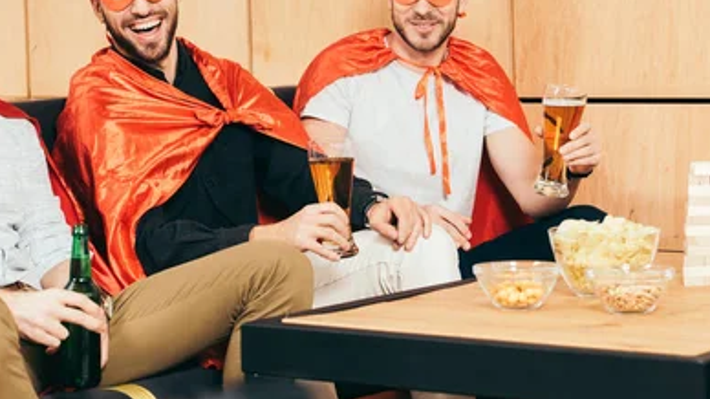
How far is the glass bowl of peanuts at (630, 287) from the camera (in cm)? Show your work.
Edges: (586, 275), (675, 275)
Actual span ≈ 14.7 cm
Apparent span = 675 - 586 = 89 px
Focal length ≈ 1680 px
Distance from the camera = focal length × actual span / apparent span = 1680 × 14.7 / 89 = 277.5 cm
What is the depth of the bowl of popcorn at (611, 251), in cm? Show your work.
Edges: (550, 245), (658, 245)
Actual span ≈ 19.2 cm
Apparent span = 658 - 550 = 108 px
Distance from the camera = focal length × actual span / apparent span = 1680 × 19.2 / 108 = 298.7 cm
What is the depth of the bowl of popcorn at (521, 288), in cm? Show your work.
Edges: (473, 273), (559, 273)
Actual span ≈ 14.9 cm
Apparent span = 559 - 473 = 86 px
Distance from the camera = focal length × actual span / apparent span = 1680 × 14.9 / 86 = 291.1 cm
